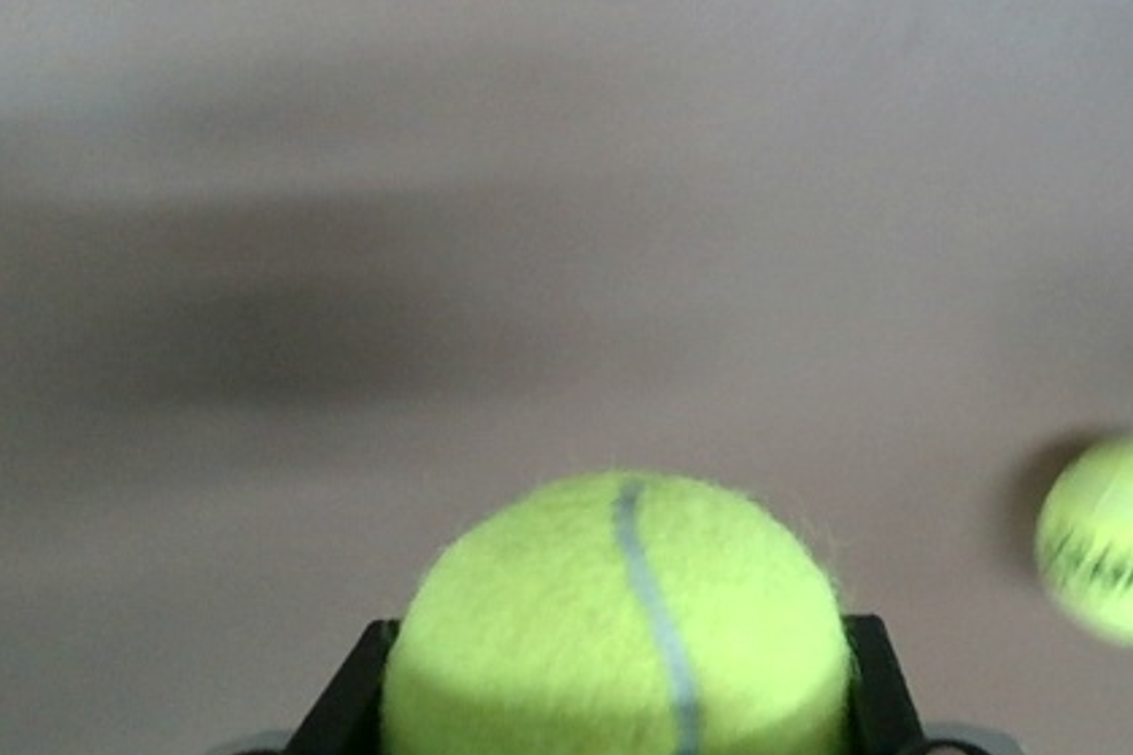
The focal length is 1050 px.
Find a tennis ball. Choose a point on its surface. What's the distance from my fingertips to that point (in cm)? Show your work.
Where the fingertips would meet: at (625, 659), depth ≈ 16.4 cm
Tennis ball: at (619, 680), depth ≈ 12.0 cm
Forward = object depth - fingertip depth = 12.0 - 16.4 = -4.4 cm
Right of the fingertips ≈ 0.2 cm
Down from the fingertips ≈ -1.3 cm
Straight-line distance = √(forward² + right² + down²) = √((-4.4)² + 0.2² + (-1.3)²) = 4.6 cm
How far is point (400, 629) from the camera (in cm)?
14.8
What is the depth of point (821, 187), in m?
0.37
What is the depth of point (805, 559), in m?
0.14
